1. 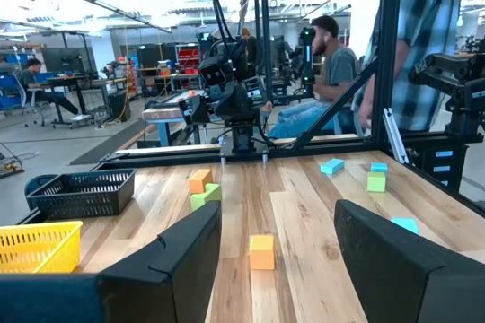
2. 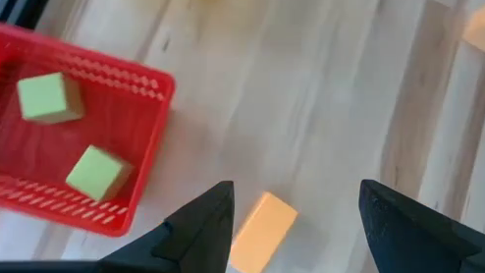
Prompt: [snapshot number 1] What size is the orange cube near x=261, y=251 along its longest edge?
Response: 4.2 centimetres

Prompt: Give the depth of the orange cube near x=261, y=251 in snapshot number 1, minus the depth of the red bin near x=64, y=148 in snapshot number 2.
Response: 9.8 centimetres

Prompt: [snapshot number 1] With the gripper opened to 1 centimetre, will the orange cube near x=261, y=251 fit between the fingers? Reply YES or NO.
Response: NO

